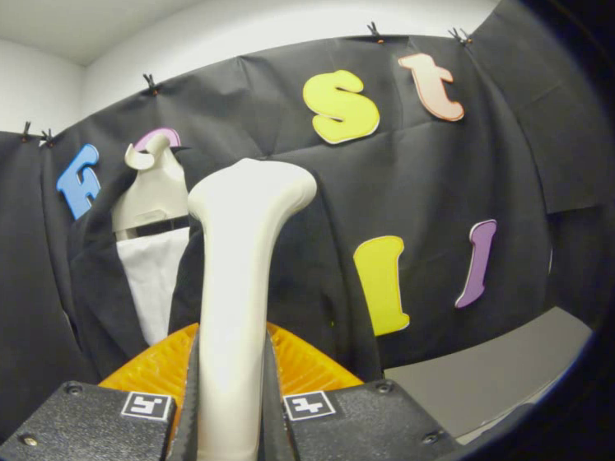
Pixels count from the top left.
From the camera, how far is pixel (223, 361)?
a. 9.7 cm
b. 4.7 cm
a
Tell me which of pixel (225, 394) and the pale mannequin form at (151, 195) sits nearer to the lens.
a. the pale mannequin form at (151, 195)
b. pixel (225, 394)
b
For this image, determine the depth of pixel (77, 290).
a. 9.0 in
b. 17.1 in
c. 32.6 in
a
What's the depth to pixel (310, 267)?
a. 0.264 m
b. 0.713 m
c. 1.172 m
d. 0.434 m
a
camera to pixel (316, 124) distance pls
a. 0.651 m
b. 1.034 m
a
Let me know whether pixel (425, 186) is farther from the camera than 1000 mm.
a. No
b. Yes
a
